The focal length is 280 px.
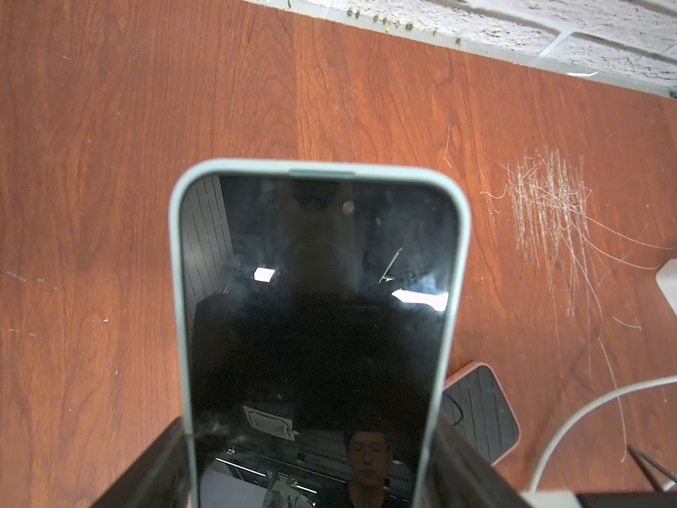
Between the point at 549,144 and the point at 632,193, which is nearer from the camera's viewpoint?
the point at 549,144

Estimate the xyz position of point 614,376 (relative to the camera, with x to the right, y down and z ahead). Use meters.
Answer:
(0.290, 0.121, 0.331)

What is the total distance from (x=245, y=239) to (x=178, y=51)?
26.8 centimetres

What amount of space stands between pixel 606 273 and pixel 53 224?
0.542 metres

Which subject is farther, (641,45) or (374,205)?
(641,45)

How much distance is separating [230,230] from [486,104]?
1.233ft

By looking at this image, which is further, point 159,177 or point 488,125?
point 488,125

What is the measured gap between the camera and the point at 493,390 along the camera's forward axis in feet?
0.907

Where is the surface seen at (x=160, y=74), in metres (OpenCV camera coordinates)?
(-0.155, -0.145, 0.233)

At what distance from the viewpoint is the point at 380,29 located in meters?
0.330

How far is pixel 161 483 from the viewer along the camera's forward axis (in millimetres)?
65

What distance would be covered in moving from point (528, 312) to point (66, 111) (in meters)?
0.450

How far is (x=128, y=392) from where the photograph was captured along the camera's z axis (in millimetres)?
186

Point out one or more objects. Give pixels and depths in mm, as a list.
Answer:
- pink-cased phone (480, 410): 268 mm
- tabletop (40, 219): 186 mm

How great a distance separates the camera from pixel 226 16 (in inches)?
10.38

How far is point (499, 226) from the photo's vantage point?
0.320 metres

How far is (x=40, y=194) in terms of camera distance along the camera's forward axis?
0.189 meters

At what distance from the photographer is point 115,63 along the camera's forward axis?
0.729 ft
